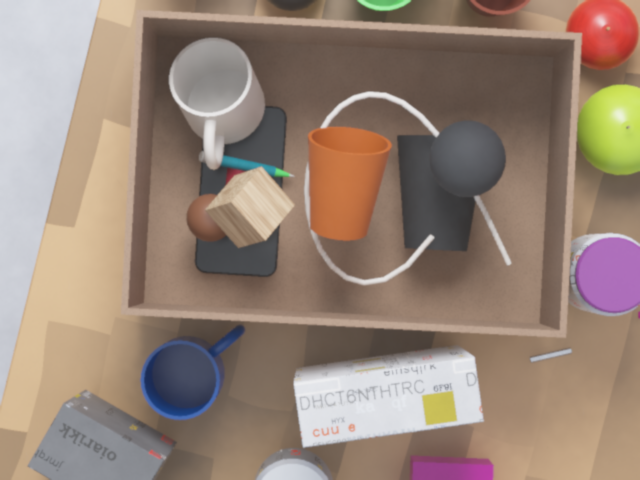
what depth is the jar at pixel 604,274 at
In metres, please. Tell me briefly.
The depth of the jar at pixel 604,274 is 1.83 m.
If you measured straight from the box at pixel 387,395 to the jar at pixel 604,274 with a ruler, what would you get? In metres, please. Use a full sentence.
The Euclidean distance from the box at pixel 387,395 to the jar at pixel 604,274 measures 0.22 m.
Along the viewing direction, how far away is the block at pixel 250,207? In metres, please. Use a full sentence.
By my estimate, the block at pixel 250,207 is 1.86 m from the camera.
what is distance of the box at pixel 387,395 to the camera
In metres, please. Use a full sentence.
The estimated depth of the box at pixel 387,395 from the camera is 1.76 m.
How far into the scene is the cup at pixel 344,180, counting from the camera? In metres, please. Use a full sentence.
The cup at pixel 344,180 lies at roughly 1.82 m from the camera.
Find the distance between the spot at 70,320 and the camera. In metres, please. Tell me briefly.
The spot at 70,320 is at a depth of 1.98 m.
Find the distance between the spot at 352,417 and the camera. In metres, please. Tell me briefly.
The depth at the spot at 352,417 is 1.76 m.
